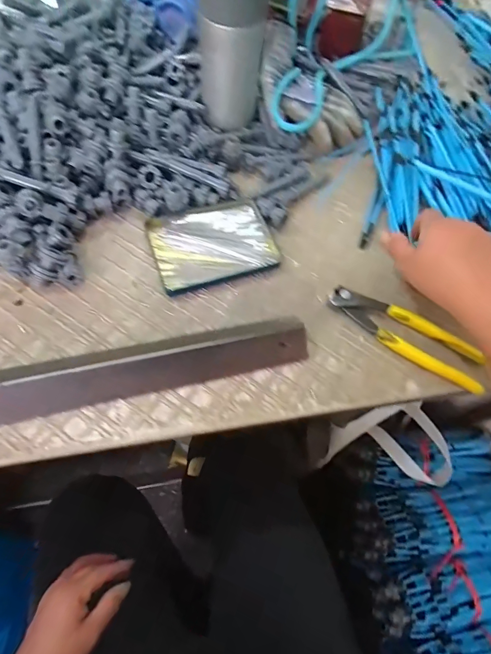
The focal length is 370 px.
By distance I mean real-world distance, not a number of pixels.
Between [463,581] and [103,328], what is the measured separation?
69.9 cm

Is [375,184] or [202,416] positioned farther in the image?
[375,184]

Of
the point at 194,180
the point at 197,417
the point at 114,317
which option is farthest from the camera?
the point at 194,180

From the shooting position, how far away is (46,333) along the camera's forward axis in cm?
34.2

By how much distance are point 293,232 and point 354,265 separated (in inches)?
3.03

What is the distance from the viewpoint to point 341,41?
54.0 centimetres

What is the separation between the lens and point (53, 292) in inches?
14.36

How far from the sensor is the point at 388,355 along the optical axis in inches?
14.27

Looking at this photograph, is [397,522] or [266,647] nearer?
[266,647]

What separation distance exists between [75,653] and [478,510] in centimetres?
66.7

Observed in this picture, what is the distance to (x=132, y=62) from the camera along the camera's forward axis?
466 millimetres

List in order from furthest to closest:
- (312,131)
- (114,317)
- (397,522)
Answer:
(397,522)
(312,131)
(114,317)

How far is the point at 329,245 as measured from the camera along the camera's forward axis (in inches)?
16.69

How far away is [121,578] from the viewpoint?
0.419 m

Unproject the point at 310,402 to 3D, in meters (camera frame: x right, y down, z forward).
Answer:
(0.060, 0.069, 0.339)

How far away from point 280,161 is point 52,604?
0.545m

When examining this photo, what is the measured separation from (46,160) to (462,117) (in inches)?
20.75

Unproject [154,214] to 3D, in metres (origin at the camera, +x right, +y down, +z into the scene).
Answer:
(-0.098, -0.121, 0.401)

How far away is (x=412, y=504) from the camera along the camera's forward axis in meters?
0.682

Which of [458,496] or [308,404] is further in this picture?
[458,496]

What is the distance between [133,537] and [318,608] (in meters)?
0.363

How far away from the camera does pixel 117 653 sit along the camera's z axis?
21.69 inches

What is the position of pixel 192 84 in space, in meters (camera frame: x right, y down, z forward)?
(-0.066, -0.302, 0.462)
